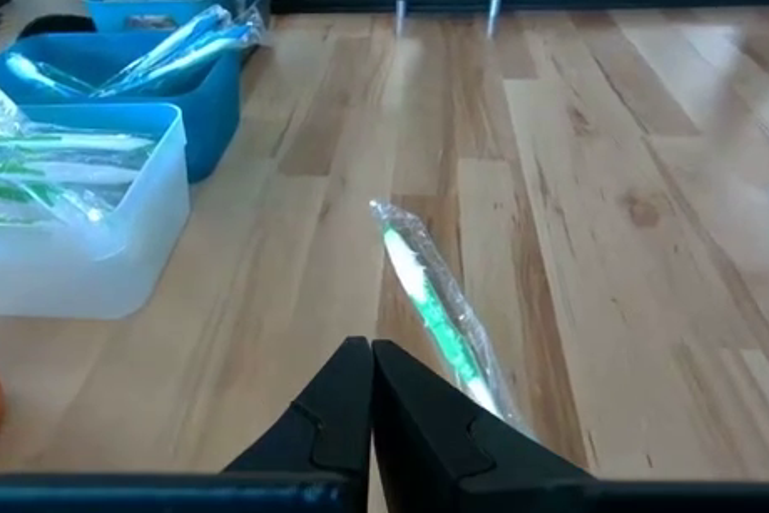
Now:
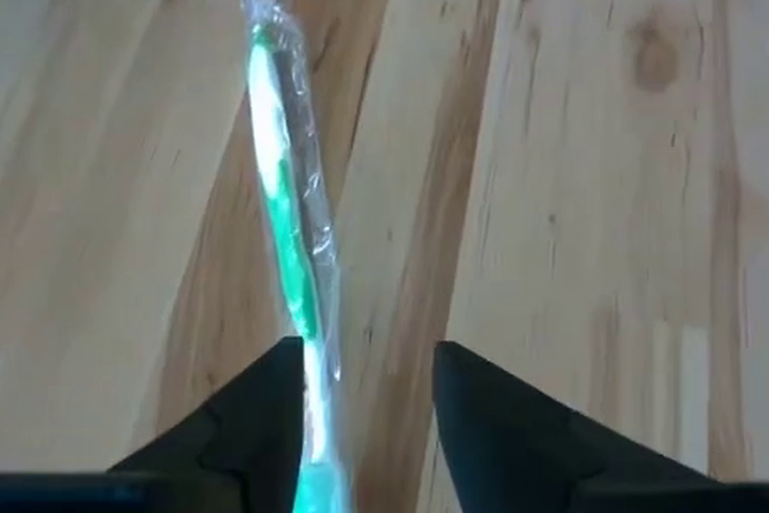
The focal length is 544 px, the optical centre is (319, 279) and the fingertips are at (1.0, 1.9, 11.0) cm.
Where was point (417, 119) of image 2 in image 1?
[501, 258]
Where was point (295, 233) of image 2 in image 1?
[443, 318]
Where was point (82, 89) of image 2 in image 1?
[280, 268]
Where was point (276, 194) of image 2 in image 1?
[425, 300]
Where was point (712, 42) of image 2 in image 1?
[675, 199]
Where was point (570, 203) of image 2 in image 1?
[623, 290]
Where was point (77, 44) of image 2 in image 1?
[272, 246]
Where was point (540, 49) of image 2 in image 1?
[565, 216]
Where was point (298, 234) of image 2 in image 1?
[447, 318]
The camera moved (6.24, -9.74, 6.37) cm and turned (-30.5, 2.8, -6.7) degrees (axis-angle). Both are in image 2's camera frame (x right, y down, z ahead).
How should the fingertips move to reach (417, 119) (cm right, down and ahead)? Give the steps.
In image 1: (501, 258)
Lens distortion: small
Without the rotation = (501, 258) rotated by (30.5, -2.8, 6.7) degrees = (520, -40)
Parallax in y = -40 - 119 = -159 px
Pixels from centre = -40 - 279 = -319 px
Depth = (focal length * move down - pixels from centre * move ahead) / parallax = (544 * (-9.74) - (-319) * 6.37) / (-159) = (-5298.56 - (-2032.03)) / (-159) = -3266.53 / (-159) = 20.5 cm
Right of the camera = (x - centre x) * depth / focal length = (417 - 319) * 20.5 / 544 = 3.7 cm
Down from the camera = (y - centre y) * depth / focal length = (119 - 279) * 20.5 / 544 = -6.0 cm
From the fingertips = (right, down, depth) - fingertips = (3.7, -6.0, 20.5) - (1.0, 1.9, 11.0) = (2.7, -7.9, 9.5) cm
Is that point where the fingertips would close? no
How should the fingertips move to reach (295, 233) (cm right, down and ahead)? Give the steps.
In image 1: (443, 318)
Lens distortion: small
Without the rotation = (443, 318) rotated by (30.5, -2.8, 6.7) degrees = (439, 26)
Parallax in y = 26 - 233 = -207 px
Pixels from centre = 26 - 279 = -253 px
Depth = (focal length * move down - pixels from centre * move ahead) / parallax = (544 * (-9.74) - (-253) * 6.37) / (-207) = (-5298.56 - (-1611.61)) / (-207) = -3686.95 / (-207) = 17.8 cm
Right of the camera = (x - centre x) * depth / focal length = (295 - 319) * 17.8 / 544 = -0.8 cm
Down from the camera = (y - centre y) * depth / focal length = (233 - 279) * 17.8 / 544 = -1.5 cm
From the fingertips = (right, down, depth) - fingertips = (-0.8, -1.5, 17.8) - (1.0, 1.9, 11.0) = (-1.8, -3.4, 6.8) cm
Is that point where the fingertips would close? no
